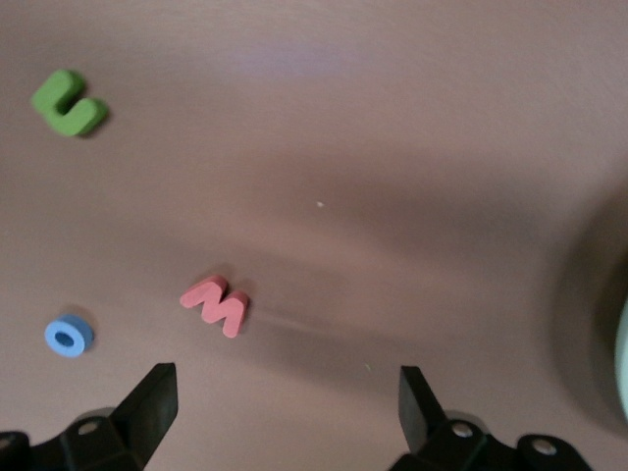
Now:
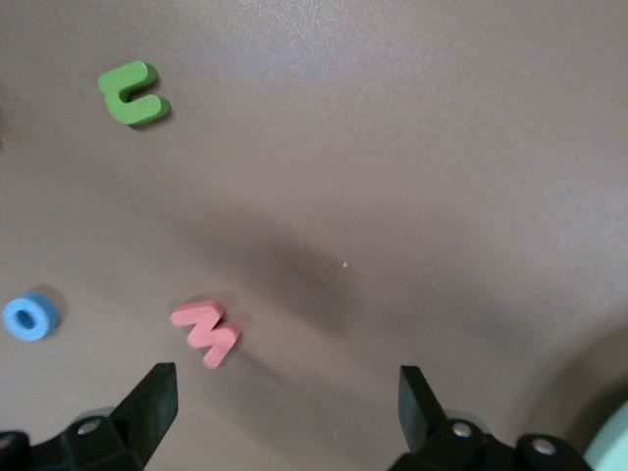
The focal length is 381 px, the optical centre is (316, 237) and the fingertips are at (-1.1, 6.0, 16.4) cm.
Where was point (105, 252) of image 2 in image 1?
[105, 261]
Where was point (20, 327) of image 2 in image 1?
[62, 347]
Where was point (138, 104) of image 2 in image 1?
[75, 112]
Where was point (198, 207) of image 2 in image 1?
[168, 193]
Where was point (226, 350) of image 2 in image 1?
[239, 318]
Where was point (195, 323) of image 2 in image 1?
[203, 301]
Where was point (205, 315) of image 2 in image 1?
[209, 291]
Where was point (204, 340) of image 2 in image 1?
[217, 313]
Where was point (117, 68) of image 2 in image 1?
[43, 84]
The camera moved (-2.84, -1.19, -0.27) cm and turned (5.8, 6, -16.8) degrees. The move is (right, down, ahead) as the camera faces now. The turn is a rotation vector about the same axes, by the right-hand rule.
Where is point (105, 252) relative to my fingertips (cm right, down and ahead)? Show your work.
Same point in image 1: (105, 261)
Lens distortion: small
With the camera's turn undone = (105, 261) rotated by (-5.8, -6, 16.8) degrees = (46, 230)
Disparity in x = 46 - 105 = -59 px
Pixels from centre = 46 - 316 = -270 px
Depth = (focal length * move right - pixels from centre * move ahead) / disparity = (381 * (-2.84) - (-270) * (-0.27)) / (-59) = (-1082.04 - 72.9) / (-59) = -1154.94 / (-59) = 19.6 cm
Right of the camera = (x - centre x) * depth / focal length = (105 - 316) * 19.6 / 381 = -10.9 cm
Down from the camera = (y - centre y) * depth / focal length = (252 - 237) * 19.6 / 381 = 0.8 cm
Offset = (right, down, depth) - fingertips = (-10.9, 0.8, 19.6) - (-1.1, 6.0, 16.4) = (-9.8, -5.2, 3.2) cm
If I closed now, would that point be between the fingertips? no
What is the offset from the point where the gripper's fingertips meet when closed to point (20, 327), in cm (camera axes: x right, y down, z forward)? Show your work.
Same point in image 1: (62, 347)
Lens distortion: small
With the camera's turn undone = (62, 347) rotated by (-5.8, -6, 16.8) degrees = (-38, 306)
Disparity in x = -38 - 20 = -58 px
Pixels from centre = -38 - 316 = -354 px
Depth = (focal length * move right - pixels from centre * move ahead) / disparity = (381 * (-2.84) - (-354) * (-0.27)) / (-58) = (-1082.04 - 95.58) / (-58) = -1177.62 / (-58) = 20.3 cm
Right of the camera: about -16.0 cm
Down from the camera: about 4.9 cm
Offset = (right, down, depth) - fingertips = (-16.0, 4.9, 20.3) - (-1.1, 6.0, 16.4) = (-14.9, -1.1, 3.9) cm
If I closed now, would that point be between the fingertips? no
